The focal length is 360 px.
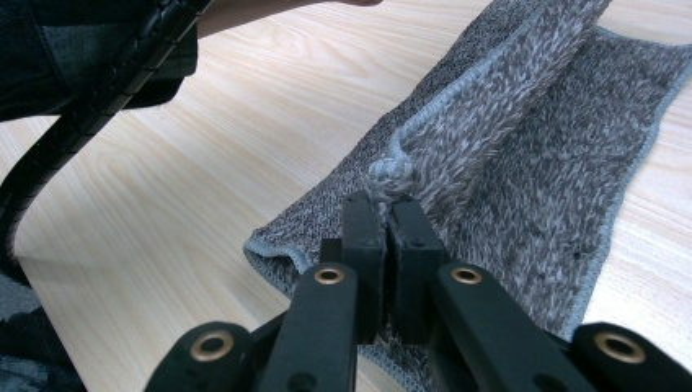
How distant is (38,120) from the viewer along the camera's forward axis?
284mm

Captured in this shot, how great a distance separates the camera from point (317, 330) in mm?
56

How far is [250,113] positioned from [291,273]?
13.7 cm

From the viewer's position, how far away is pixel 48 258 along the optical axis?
0.639ft

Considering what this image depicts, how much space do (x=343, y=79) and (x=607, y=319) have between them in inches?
8.38

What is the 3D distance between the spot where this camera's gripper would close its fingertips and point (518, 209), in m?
0.100

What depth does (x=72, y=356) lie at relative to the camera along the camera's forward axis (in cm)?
15.9

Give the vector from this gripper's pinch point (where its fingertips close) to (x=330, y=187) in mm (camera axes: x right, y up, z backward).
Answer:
(-17, 11, -84)

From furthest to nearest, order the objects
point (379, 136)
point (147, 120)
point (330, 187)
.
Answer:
1. point (147, 120)
2. point (379, 136)
3. point (330, 187)

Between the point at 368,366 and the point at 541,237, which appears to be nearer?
the point at 368,366

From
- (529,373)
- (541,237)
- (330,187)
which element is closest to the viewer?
(529,373)

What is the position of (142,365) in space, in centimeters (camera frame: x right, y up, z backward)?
(-8.8, -7.4, -15.3)

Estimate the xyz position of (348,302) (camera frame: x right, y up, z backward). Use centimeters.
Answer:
(0.1, -1.9, -6.3)

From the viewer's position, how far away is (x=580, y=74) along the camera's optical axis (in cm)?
22.9

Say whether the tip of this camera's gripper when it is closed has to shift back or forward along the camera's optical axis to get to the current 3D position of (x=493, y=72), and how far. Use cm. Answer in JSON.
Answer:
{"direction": "forward", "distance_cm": 3.6}

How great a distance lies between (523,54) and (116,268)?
22.6 centimetres

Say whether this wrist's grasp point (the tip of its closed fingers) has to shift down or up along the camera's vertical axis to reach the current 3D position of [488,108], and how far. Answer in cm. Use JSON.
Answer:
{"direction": "up", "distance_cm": 4.1}

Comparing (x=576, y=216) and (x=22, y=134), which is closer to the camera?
(x=576, y=216)

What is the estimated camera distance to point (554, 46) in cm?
16.3

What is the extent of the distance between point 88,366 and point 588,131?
0.280m

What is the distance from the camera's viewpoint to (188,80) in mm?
292

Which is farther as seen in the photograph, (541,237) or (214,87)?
(214,87)

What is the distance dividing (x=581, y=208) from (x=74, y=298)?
0.256 meters

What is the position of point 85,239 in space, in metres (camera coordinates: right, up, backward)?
(-0.148, -0.025, -0.200)

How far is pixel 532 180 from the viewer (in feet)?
0.608

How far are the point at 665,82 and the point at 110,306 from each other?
13.29 inches

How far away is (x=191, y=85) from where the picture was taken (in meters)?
0.286
